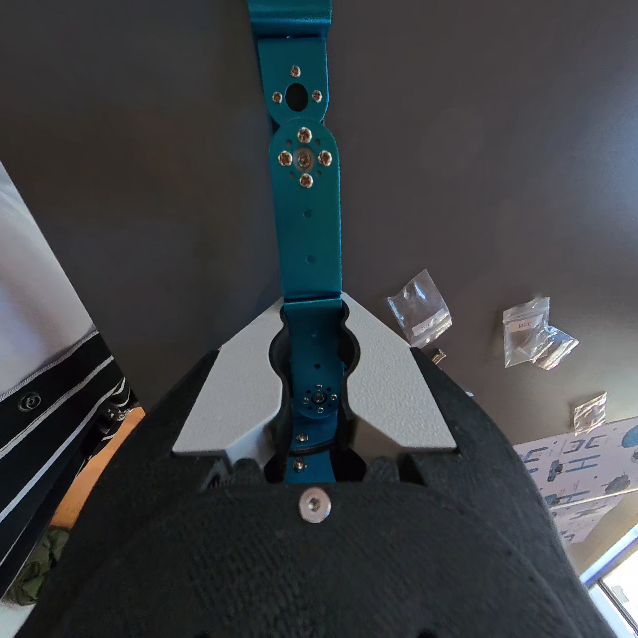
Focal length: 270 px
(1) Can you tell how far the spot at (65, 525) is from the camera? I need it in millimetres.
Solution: 1953 mm.
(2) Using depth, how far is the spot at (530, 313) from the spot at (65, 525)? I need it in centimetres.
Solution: That's roughly 306.2 cm.
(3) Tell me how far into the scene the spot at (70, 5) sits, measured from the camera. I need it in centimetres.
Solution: That's 11.5 cm.
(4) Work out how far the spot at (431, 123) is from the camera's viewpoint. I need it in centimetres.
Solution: It's roughly 15.6 cm from the lens.
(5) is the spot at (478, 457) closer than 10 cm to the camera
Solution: yes
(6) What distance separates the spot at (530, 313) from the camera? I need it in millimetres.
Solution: It's about 233 mm away.
